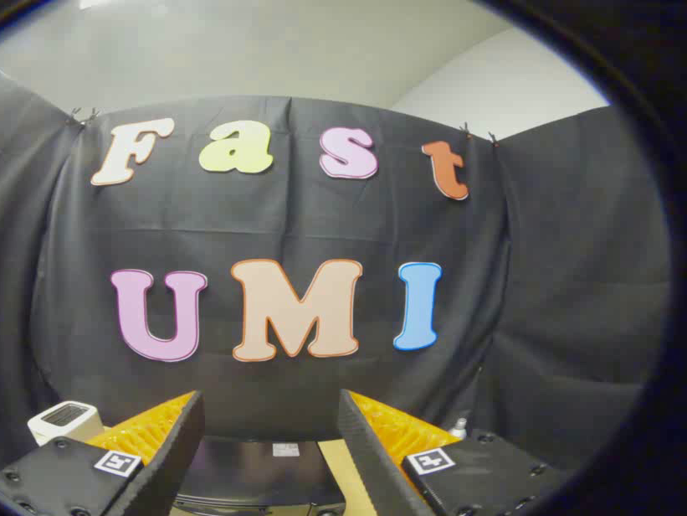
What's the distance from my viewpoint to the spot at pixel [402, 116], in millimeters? 1100 mm
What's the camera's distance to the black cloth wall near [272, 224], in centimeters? 78.1 cm
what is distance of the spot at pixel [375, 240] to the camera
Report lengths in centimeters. 88.8 cm
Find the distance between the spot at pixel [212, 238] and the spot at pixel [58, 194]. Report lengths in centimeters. 65.3 cm
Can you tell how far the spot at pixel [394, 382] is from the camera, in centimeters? 83.9 cm
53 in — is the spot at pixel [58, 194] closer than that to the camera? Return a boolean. true
